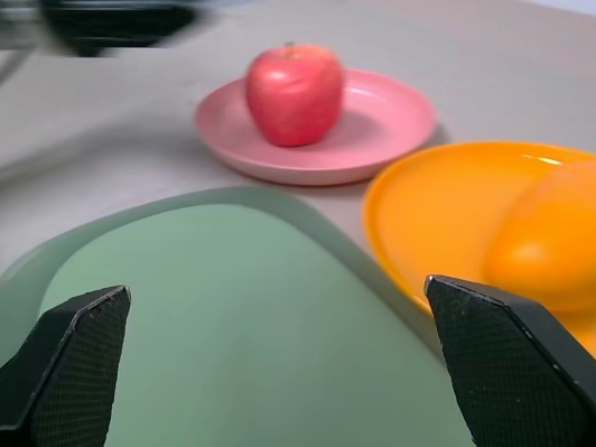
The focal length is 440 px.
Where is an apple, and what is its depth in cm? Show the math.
Pixel: (296, 78)
Endpoints: (294, 44), (294, 146)
Span in the image = 146 - 44 = 102 px
Real span ≈ 7.5 cm
Distance = focal length * real span / span in the image = 440 * 7.5 / 102 = 32.4 cm
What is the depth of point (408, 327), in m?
0.217
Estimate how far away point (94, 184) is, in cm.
34.0
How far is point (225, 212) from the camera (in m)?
0.295
